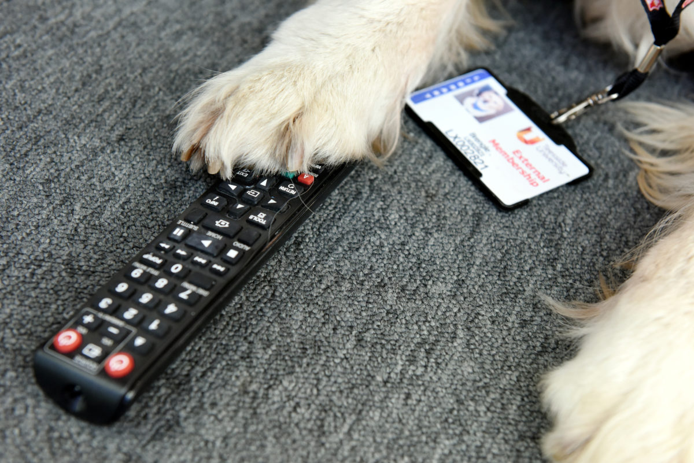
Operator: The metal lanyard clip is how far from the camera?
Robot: I'd say 37.8 centimetres.
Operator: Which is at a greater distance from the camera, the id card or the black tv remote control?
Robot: My answer is the id card.
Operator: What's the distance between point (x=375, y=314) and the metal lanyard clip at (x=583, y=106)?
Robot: roughly 15.6 centimetres
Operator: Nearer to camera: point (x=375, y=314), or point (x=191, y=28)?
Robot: Pretty sure it's point (x=375, y=314).
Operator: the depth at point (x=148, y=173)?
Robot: Roughly 33.1 centimetres from the viewpoint.
